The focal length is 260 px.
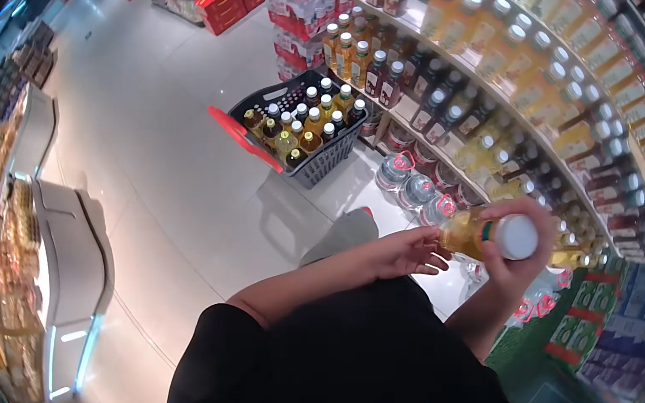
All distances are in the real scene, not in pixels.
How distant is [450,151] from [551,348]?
1902mm

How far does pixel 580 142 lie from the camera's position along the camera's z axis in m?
0.393

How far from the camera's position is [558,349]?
3.691 feet

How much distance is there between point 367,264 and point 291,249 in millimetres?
1090

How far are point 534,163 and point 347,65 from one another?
2.652 ft

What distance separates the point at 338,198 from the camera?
4.719 ft

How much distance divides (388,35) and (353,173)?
829 millimetres

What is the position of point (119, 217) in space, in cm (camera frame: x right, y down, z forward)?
(-139.7, 9.1, 136.1)

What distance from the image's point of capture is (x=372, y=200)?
1.464 metres

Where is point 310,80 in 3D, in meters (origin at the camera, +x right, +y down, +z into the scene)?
(-0.065, -0.565, 1.114)

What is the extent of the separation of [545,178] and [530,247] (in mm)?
825

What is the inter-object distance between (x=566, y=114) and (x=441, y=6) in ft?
1.455

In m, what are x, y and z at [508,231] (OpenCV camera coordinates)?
(0.151, 0.024, 0.170)

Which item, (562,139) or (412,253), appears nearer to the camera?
(412,253)

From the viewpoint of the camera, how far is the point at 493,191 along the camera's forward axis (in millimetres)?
900

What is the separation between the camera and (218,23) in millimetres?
1638

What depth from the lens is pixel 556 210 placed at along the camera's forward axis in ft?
2.246

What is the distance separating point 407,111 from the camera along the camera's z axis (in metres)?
0.988

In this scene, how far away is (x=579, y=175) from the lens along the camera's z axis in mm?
482
